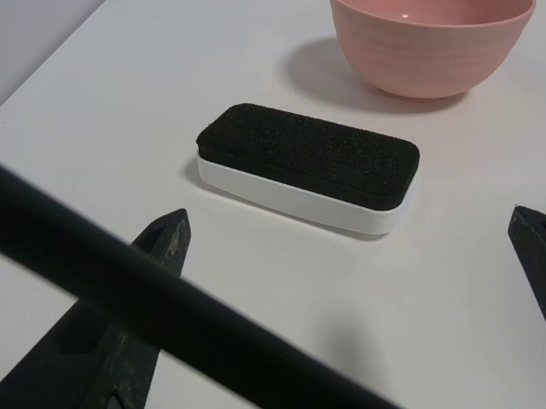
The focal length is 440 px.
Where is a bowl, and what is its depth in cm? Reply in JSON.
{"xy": [427, 37], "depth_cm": 27.2}
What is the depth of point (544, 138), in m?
0.312
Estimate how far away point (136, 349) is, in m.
0.082
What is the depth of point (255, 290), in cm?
21.5
